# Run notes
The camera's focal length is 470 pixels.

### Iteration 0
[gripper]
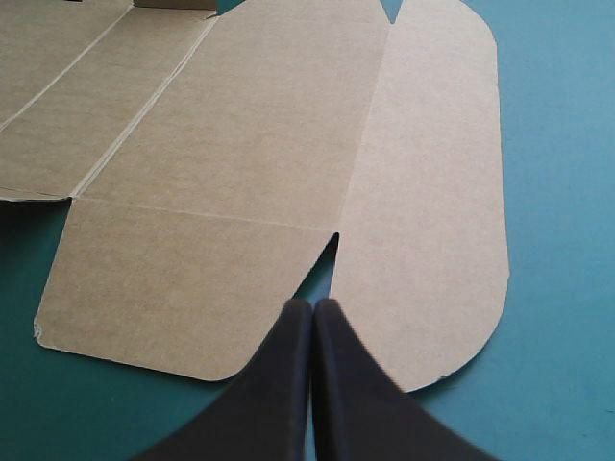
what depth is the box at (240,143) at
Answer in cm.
The depth is 35.8 cm.
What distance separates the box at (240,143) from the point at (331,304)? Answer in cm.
I get 25.9 cm.
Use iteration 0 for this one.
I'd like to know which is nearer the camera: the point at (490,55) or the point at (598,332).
It's the point at (598,332).
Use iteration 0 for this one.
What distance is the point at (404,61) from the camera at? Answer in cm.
Estimated at 43.5 cm.

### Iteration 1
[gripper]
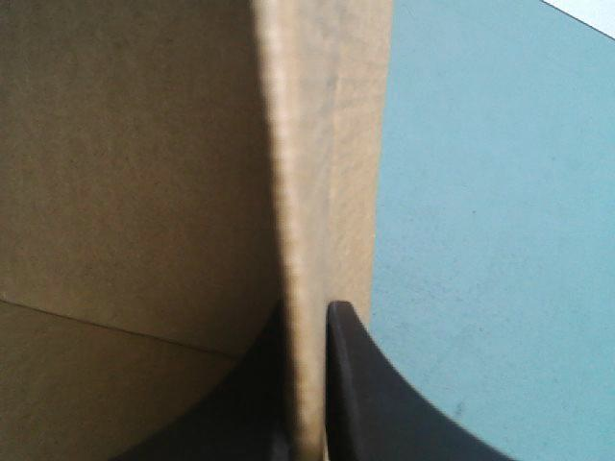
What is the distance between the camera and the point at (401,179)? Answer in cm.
Around 37.9 cm.
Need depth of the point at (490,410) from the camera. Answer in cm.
Maybe 34.9 cm.
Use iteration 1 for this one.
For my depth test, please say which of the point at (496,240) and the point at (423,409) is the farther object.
I think the point at (496,240).
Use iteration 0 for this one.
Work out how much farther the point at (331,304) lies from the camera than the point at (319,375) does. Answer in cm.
My estimate is 2.1 cm.

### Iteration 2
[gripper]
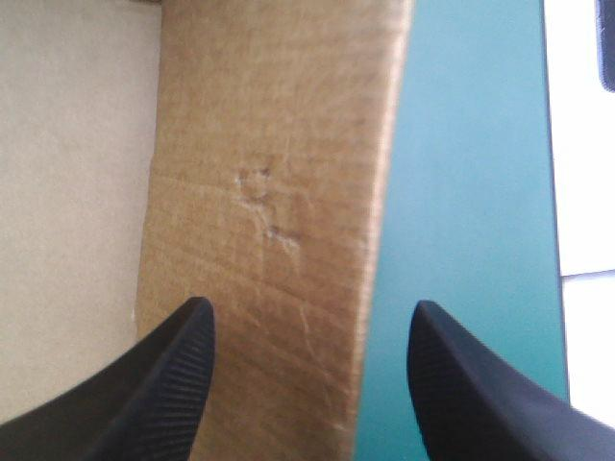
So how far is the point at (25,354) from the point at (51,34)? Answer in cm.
Approximately 13.1 cm.
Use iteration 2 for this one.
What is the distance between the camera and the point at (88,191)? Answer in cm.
Maybe 19.6 cm.
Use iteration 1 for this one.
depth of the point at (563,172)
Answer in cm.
About 39.9 cm from the camera.
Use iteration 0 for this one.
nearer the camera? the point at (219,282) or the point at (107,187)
The point at (219,282).
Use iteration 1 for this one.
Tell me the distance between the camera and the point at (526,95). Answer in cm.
41.1 cm or so.
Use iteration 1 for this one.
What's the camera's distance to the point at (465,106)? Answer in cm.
I'd estimate 40.0 cm.
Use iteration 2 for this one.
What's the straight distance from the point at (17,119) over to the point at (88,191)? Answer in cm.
3.9 cm
